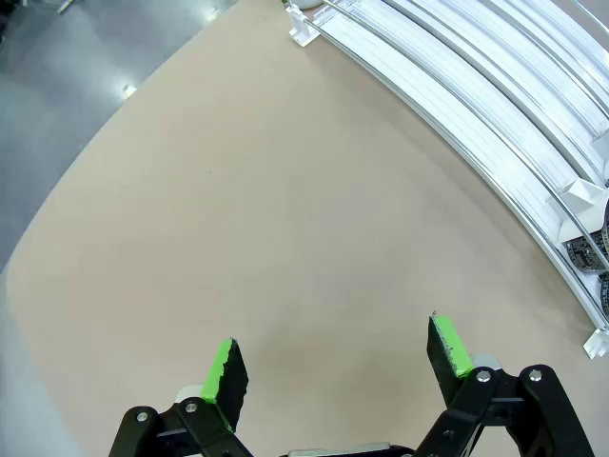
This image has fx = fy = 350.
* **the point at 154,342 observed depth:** 27.4 centimeters
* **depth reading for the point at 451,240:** 23.3 centimeters
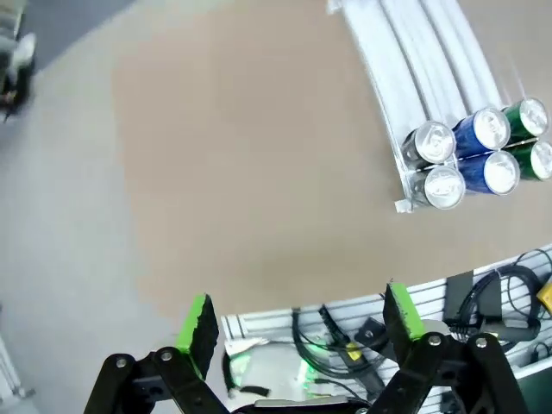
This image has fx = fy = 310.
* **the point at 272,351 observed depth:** 65.6 centimeters
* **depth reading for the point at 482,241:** 43.7 centimeters
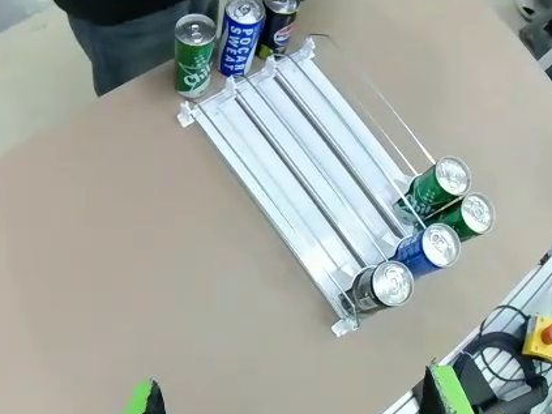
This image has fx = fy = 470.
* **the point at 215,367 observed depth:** 57.3 centimeters
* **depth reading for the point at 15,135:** 150.0 centimeters
